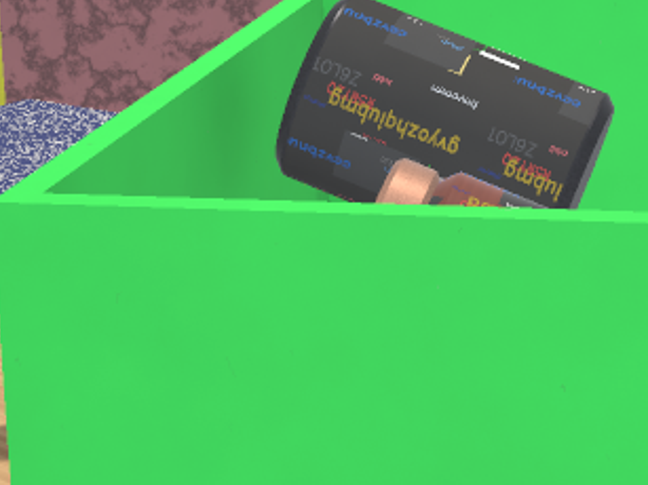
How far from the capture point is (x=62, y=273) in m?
0.697

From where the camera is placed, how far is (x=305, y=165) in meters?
0.865

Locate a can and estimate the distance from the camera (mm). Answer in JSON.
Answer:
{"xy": [433, 110], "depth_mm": 843}

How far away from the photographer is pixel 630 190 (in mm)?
1029

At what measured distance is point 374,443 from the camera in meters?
0.688

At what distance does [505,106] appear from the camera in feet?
2.766

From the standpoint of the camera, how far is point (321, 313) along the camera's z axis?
681mm

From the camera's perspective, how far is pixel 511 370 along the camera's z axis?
2.205 feet

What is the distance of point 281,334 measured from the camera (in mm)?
686
